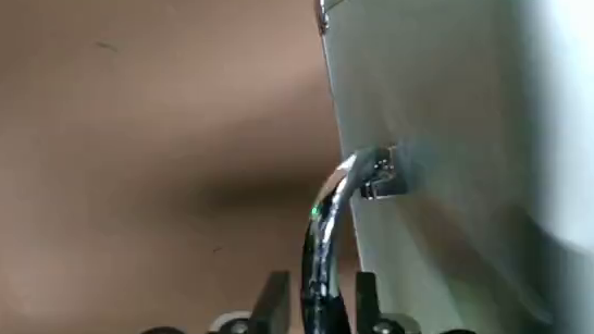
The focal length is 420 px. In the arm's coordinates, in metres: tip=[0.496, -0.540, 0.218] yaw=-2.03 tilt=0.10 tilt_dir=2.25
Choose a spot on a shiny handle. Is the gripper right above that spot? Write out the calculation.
Shiny handle: at (318, 262)
Spot straight below the gripper: (323, 295)
Gap right in the picture ~ 0.000 m
Gap up in the picture ~ 0.017 m
Picture right, in the arm's axes = (cos(yaw), sin(yaw)) = (cos(-2.03), sin(-2.03)) = (-0.443, -0.896)
Picture up, in the arm's axes = (-sin(yaw), cos(yaw)) = (0.896, -0.443)
Move = gap right * picture right + gap up * picture up = 0.000 * (-0.443, -0.896) + 0.017 * (0.896, -0.443) = (0.015, -0.008) m
Goal = tip + move = (0.496, -0.540) + (0.015, -0.008) = (0.511, -0.548) m
Distance to move = sqrt(0.015**2 + (-0.008)**2) = 0.017 m
Lined up (within 0.02 m)? 0.017 < 0.02, so yes
